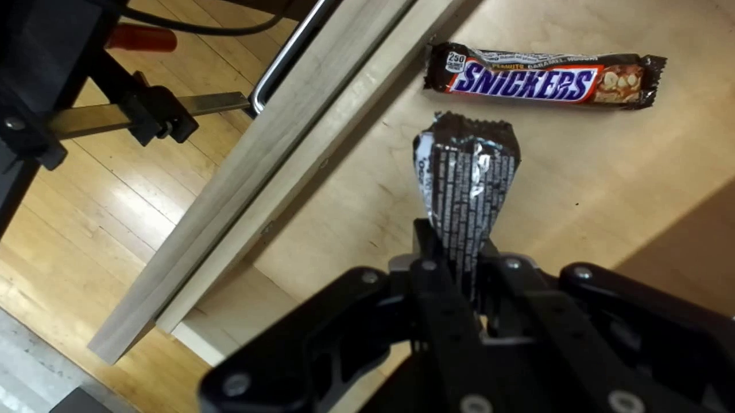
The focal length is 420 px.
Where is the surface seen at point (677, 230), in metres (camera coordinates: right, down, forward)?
(0.207, 0.016, 0.284)

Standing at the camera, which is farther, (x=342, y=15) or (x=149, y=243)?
(x=149, y=243)

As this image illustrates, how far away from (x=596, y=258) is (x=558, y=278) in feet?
0.666

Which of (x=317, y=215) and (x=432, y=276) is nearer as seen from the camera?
(x=432, y=276)

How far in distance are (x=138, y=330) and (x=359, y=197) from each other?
166 mm

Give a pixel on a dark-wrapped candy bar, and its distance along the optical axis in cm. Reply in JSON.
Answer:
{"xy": [471, 166], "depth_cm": 13.0}

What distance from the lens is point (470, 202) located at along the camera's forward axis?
134mm

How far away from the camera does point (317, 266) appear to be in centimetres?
33.8

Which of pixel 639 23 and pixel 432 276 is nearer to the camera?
pixel 432 276

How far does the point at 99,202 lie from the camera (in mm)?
1184

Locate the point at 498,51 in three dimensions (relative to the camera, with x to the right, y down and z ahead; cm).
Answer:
(7.6, -9.2, 25.1)

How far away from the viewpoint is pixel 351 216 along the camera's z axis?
1.053 feet

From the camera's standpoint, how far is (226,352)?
0.281m

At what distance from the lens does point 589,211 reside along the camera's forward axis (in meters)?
0.291

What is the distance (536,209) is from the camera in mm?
297

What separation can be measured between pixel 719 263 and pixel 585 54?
16.9 centimetres

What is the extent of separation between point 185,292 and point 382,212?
0.473 feet

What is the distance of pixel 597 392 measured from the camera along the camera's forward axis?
73 millimetres
